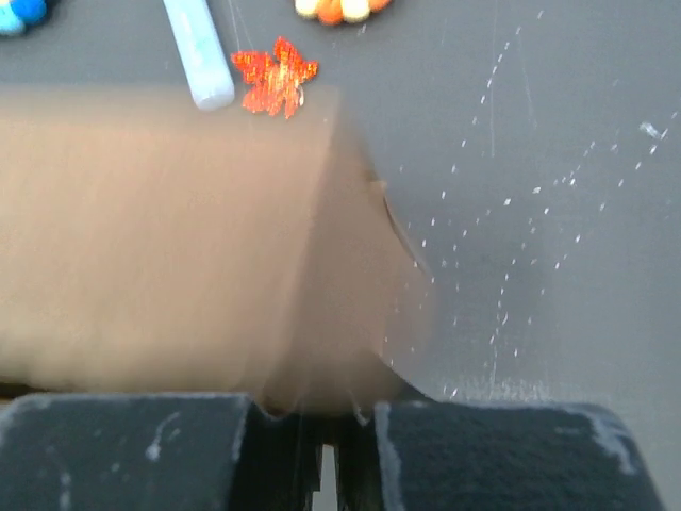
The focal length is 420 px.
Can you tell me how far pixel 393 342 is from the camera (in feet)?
0.629

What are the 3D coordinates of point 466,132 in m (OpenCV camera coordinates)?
(0.065, -0.065, 0.215)

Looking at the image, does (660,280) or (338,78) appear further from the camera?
(338,78)

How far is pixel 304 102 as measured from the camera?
22.9cm

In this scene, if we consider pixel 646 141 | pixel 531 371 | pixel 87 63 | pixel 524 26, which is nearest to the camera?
pixel 531 371

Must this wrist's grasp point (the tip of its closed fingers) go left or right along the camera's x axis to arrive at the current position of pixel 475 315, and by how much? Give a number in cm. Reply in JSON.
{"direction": "right", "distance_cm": 6.5}

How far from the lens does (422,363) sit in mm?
188

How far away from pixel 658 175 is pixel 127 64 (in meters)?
0.297

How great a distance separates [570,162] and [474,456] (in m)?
0.213

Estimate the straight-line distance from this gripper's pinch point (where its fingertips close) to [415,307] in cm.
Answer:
6.0

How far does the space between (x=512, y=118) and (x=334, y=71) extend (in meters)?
0.099

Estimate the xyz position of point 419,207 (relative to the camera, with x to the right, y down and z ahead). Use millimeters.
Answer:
(39, -26, 207)

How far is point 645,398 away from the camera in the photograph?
0.175m

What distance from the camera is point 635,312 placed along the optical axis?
0.605 feet

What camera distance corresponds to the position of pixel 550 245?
0.196 metres

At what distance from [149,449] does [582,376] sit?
0.195 meters

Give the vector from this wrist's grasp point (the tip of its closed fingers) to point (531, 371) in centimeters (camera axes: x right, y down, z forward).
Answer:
(8.8, 2.9, 3.4)

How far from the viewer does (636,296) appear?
18.6cm

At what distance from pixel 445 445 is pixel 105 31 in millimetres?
315

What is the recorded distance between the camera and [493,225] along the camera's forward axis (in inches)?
7.92

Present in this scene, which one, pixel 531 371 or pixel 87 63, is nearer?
pixel 531 371

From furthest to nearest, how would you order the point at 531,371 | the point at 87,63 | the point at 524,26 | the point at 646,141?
the point at 87,63
the point at 524,26
the point at 646,141
the point at 531,371

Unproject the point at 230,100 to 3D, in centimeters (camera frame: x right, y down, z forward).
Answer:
(-6.1, -8.8, 23.1)

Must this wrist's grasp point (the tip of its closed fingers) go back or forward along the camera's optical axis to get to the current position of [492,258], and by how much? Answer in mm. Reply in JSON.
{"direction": "forward", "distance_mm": 48}

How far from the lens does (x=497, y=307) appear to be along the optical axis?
7.52 inches

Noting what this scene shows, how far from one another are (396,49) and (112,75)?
0.170m
